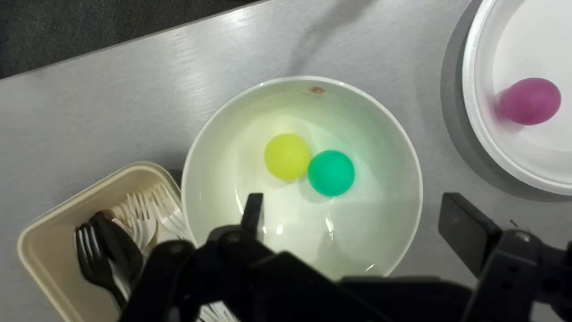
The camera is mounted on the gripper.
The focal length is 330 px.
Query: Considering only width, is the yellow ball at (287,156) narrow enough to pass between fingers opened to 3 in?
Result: yes
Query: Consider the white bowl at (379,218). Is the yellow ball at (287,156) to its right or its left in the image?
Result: left
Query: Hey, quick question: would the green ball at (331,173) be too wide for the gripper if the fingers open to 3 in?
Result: no
